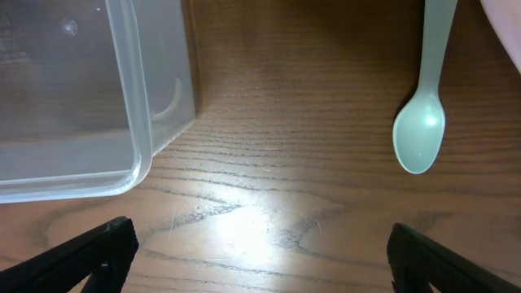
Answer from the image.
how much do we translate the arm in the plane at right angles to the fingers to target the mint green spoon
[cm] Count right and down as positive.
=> (10.9, -0.7)
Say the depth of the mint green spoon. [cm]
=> 17.9
